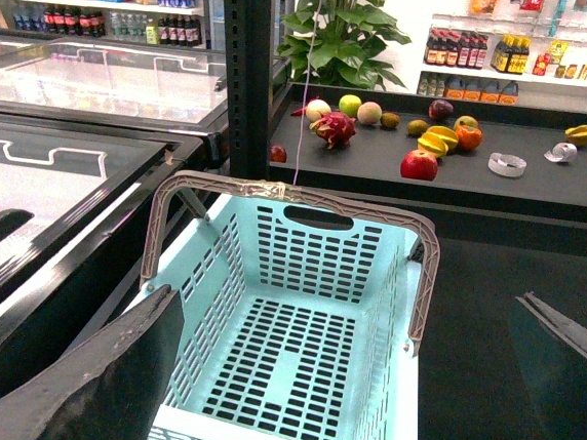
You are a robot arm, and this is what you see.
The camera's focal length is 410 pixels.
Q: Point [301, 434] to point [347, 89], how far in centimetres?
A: Approx. 131.7 cm.
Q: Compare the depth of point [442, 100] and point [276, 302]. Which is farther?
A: Point [442, 100].
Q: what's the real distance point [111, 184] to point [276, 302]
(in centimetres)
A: Approx. 34.3 cm.
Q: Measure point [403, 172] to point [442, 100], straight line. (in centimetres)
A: Approx. 59.5 cm.
